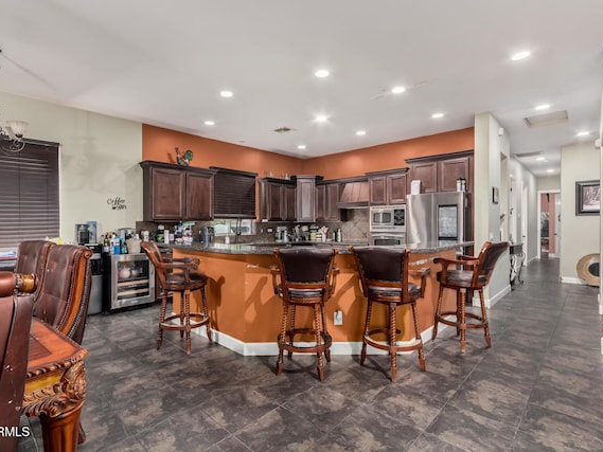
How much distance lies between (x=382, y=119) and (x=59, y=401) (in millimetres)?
5088

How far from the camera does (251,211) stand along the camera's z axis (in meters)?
6.76

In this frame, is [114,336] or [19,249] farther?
[114,336]

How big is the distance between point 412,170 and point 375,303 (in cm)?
343

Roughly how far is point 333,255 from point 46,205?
161 inches

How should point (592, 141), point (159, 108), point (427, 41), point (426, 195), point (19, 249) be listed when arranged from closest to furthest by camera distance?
point (19, 249)
point (427, 41)
point (159, 108)
point (426, 195)
point (592, 141)

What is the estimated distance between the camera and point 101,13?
2483mm

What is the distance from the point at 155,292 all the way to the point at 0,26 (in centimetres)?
357

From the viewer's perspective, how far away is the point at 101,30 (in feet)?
8.89

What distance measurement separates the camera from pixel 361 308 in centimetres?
314

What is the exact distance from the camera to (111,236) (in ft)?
15.5

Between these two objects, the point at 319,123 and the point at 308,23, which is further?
the point at 319,123

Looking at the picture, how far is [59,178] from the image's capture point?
4.40m

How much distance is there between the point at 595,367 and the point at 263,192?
18.5ft

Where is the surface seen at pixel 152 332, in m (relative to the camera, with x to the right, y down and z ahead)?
(-1.75, 1.25, 3.73)

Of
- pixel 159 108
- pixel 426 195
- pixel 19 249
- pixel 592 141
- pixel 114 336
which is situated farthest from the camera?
pixel 592 141

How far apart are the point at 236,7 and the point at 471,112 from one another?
3789 millimetres

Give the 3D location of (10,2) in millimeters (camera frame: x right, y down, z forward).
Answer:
(-2173, -1665, 2356)

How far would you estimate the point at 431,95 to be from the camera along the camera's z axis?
4.21 meters

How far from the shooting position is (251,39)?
2890mm

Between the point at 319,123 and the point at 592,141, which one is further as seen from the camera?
the point at 592,141

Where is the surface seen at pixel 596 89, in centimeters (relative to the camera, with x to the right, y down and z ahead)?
(357, -166, 402)

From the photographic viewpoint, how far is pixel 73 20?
8.45ft
